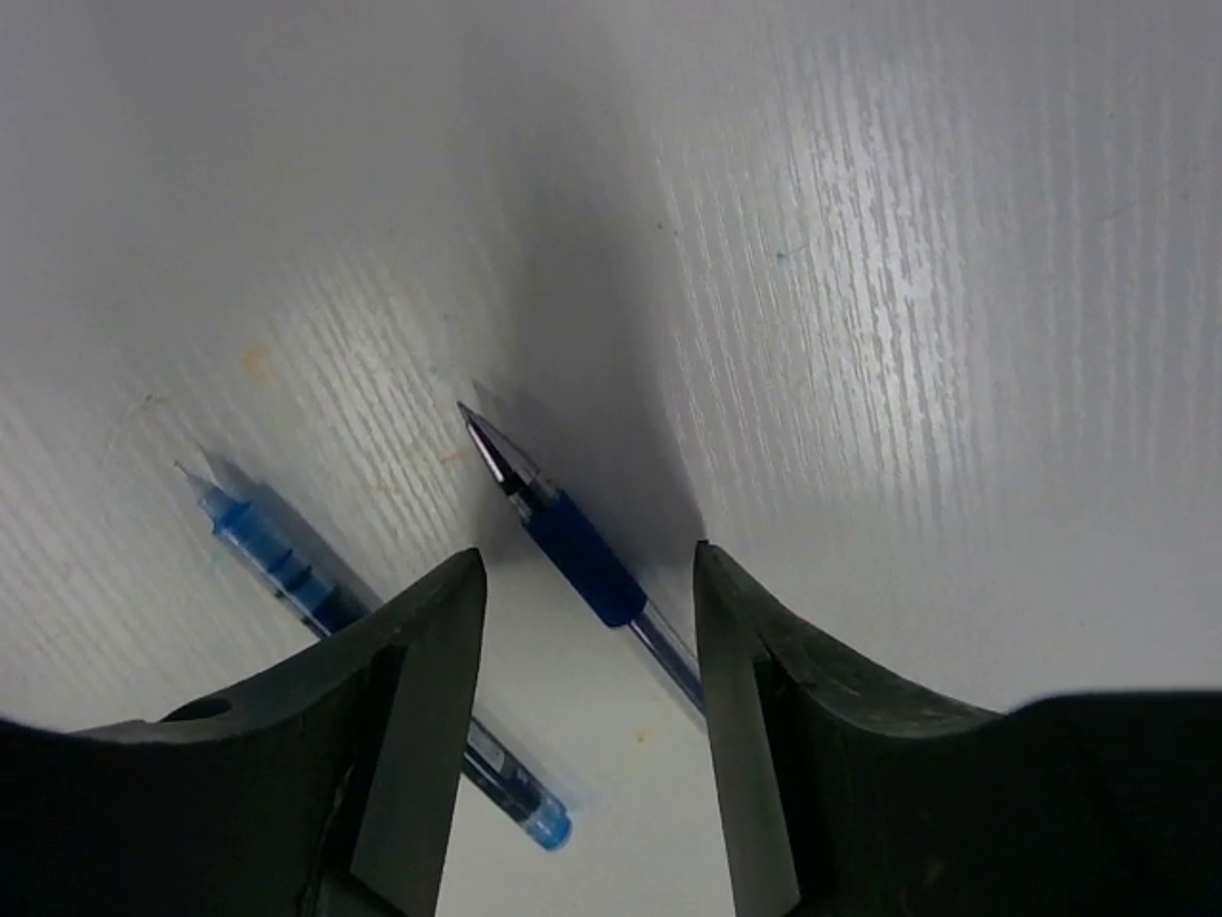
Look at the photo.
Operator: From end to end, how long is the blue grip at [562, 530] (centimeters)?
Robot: Probably 2.9 cm.
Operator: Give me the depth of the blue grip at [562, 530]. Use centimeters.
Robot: About 14.5 cm.
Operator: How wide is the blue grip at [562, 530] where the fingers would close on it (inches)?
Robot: Roughly 0.4 in.
